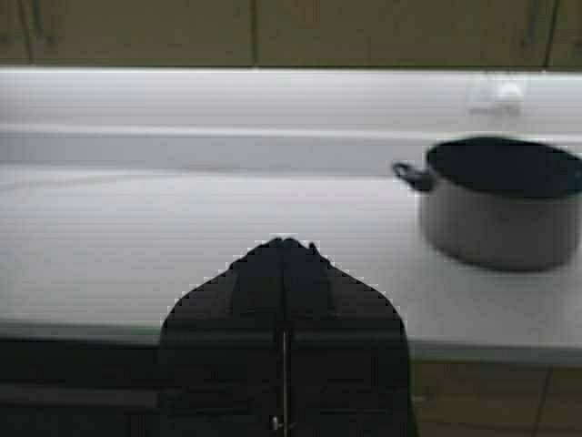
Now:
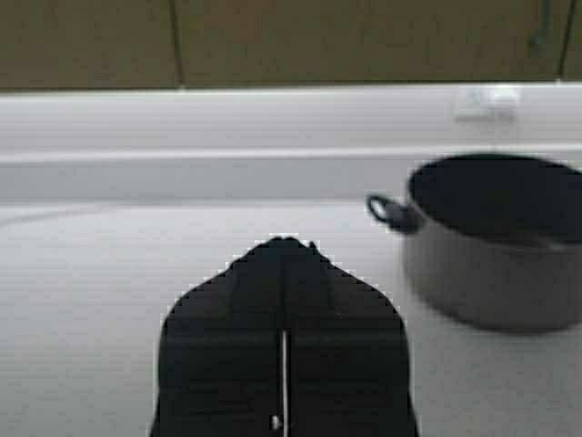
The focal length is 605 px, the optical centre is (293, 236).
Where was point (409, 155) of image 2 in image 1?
[429, 138]
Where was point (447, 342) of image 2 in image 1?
[453, 277]
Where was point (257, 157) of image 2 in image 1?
[301, 136]
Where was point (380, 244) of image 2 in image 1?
[401, 207]
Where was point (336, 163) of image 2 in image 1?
[367, 143]
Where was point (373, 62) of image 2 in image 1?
[402, 51]
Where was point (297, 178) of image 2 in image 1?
[334, 155]
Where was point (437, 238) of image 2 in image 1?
[448, 194]
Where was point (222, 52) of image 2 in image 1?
[286, 40]
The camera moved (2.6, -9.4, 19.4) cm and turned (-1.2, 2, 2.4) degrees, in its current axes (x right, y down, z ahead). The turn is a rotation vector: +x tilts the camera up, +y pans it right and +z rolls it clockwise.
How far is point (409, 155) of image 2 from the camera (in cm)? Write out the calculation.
In image 1: (429, 138)
Lens distortion: small
With the camera's turn undone = (429, 138) rotated by (1.2, -2, -2.4) degrees = (403, 121)
Parallax in y = 121 − 155 = -34 px
Pixels from centre = 121 − 236 = -115 px
Depth = (focal length × move down − pixels from centre × move ahead) / parallax = (605 × (-9.4) − (-115) × 19.4) / (-34) = (-5687 − (-2231)) / (-34) = -3456 / (-34) = 101.6 cm
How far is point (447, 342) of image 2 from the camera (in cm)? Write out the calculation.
In image 1: (453, 277)
Lens distortion: small
With the camera's turn undone = (453, 277) rotated by (1.2, -2, -2.4) degrees = (432, 258)
Parallax in y = 258 − 342 = -84 px
Pixels from centre = 258 − 236 = 22 px
Depth = (focal length × move down − pixels from centre × move ahead) / parallax = (605 × (-9.4) − 22 × 19.4) / (-84) = (-5687 − 426.8) / (-84) = -6113.8 / (-84) = 72.8 cm
